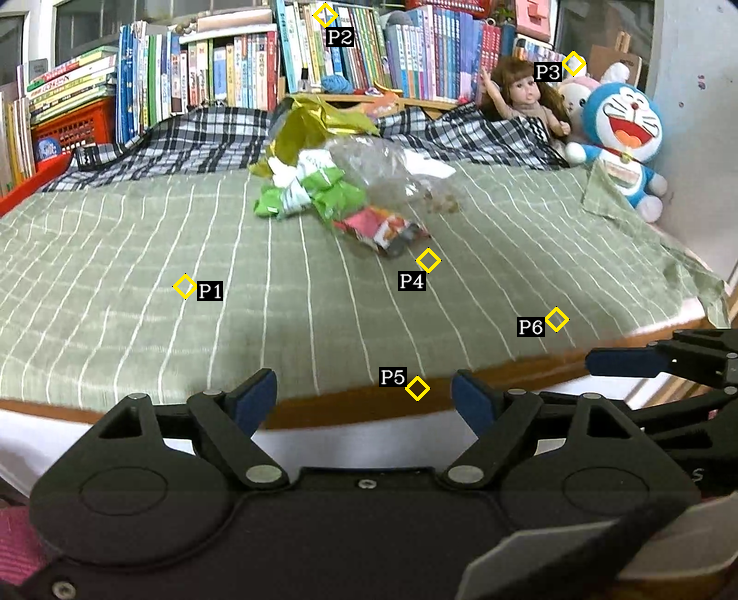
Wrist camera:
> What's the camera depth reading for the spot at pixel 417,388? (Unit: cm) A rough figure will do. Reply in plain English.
It's 18 cm away.
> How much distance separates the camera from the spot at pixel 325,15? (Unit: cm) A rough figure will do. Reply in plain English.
55 cm, roughly.
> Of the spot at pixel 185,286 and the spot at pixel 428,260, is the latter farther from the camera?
Yes
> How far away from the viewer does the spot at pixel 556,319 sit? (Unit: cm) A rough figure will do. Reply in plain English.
That's 23 cm.
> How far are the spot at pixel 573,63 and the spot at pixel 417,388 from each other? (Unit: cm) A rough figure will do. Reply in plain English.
Close to 84 cm.
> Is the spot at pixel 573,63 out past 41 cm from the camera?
Yes
